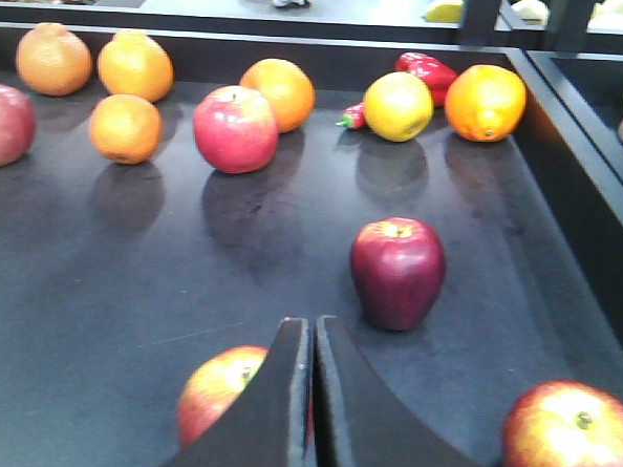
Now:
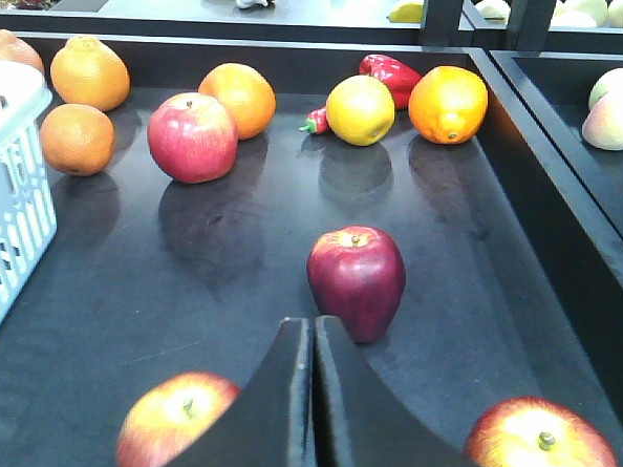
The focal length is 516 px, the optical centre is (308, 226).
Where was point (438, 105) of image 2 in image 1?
[476, 103]
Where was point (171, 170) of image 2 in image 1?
[215, 160]
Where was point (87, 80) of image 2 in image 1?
[134, 72]
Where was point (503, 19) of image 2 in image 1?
[540, 20]
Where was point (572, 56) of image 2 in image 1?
[610, 57]
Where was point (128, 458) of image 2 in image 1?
[190, 419]
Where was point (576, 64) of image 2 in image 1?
[614, 65]
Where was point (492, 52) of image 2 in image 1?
[529, 53]
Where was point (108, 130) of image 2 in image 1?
[155, 120]
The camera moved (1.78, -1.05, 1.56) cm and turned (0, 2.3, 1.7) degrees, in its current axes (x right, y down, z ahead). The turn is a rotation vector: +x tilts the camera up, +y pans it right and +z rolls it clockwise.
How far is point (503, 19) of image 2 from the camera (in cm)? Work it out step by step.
In image 1: (540, 20)
Lens distortion: small
Without the rotation = (540, 20) rotated by (0, -2.3, -1.7) degrees = (509, 17)
Parallax in x = 509 - 503 = 6 px, too small to triangulate
Depth by eye: about 94.5 cm
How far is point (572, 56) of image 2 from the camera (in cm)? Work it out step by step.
In image 1: (610, 57)
Lens distortion: small
Without the rotation = (610, 57) rotated by (0, -2.3, -1.7) degrees = (578, 52)
Parallax in x = 578 - 572 = 6 px, too small to triangulate
Depth by eye: about 75.4 cm
